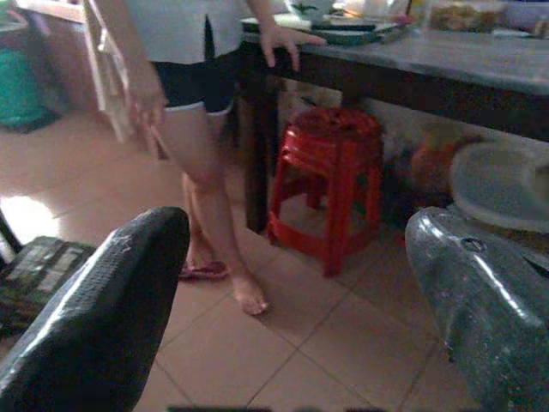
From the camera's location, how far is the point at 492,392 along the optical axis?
0.214 ft

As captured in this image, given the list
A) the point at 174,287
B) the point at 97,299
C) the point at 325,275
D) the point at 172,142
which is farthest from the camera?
the point at 325,275

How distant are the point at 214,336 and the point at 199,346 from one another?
0.045 metres

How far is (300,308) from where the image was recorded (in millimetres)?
1016

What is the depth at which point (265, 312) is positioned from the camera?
1005mm

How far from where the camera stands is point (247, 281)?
1.033 m

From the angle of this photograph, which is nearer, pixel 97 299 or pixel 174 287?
pixel 97 299

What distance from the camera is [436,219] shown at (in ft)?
0.297

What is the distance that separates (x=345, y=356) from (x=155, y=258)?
93.2 centimetres

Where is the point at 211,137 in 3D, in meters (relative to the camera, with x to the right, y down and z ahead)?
(-0.160, -0.166, 0.856)

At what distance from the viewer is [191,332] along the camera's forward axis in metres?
0.953

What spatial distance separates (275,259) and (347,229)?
281mm

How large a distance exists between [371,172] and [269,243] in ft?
1.365

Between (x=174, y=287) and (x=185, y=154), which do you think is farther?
(x=185, y=154)

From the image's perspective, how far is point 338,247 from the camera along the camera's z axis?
104.4 cm

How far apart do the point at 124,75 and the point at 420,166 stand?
935mm

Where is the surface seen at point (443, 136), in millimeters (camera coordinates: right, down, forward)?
(541, -225, 1141)

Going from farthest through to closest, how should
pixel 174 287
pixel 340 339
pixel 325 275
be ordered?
pixel 325 275 → pixel 340 339 → pixel 174 287

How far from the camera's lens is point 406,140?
1198 mm

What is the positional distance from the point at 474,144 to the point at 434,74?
0.660 meters

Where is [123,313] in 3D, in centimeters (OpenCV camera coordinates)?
(-2.8, 2.0, 6.4)

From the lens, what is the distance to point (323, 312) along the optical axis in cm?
100.6

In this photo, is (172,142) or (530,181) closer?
(172,142)
